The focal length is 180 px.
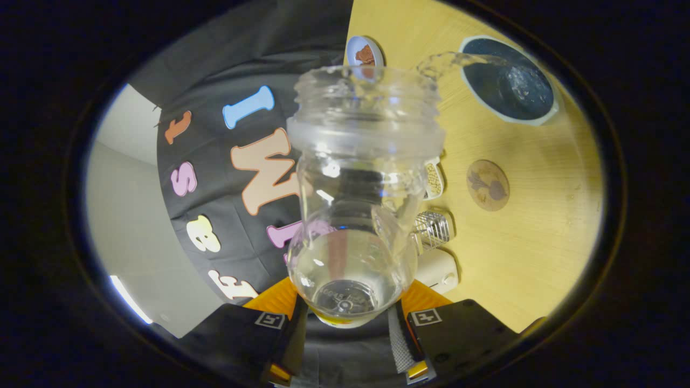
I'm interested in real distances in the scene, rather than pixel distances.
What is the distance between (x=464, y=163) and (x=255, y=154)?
2.611 feet

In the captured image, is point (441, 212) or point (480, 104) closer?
point (480, 104)

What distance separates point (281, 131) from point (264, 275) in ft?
2.739

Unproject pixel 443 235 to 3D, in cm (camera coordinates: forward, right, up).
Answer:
(32.0, 19.2, -8.2)

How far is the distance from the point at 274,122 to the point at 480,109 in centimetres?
78.5

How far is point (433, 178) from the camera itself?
0.326 meters

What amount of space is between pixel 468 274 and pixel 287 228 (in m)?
0.714

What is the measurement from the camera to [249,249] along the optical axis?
77.2 centimetres

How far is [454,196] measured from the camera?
303 mm

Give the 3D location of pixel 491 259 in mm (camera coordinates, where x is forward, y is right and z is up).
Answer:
(217, 248, -117)

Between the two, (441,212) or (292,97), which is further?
(292,97)

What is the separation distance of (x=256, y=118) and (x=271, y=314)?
0.894m

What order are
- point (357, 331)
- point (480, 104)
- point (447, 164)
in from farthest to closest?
point (357, 331) → point (447, 164) → point (480, 104)

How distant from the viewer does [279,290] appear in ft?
0.316

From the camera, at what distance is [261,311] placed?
0.216 feet

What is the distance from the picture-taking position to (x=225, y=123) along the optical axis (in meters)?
0.668

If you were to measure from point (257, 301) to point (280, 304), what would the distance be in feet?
0.049

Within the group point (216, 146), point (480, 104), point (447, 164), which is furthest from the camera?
point (216, 146)

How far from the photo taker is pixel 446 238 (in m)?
0.316

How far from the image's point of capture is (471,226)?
268mm

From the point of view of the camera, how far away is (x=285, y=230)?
758mm

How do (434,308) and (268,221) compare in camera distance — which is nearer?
(434,308)

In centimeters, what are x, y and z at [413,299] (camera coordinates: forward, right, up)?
(8.5, 3.8, -6.8)
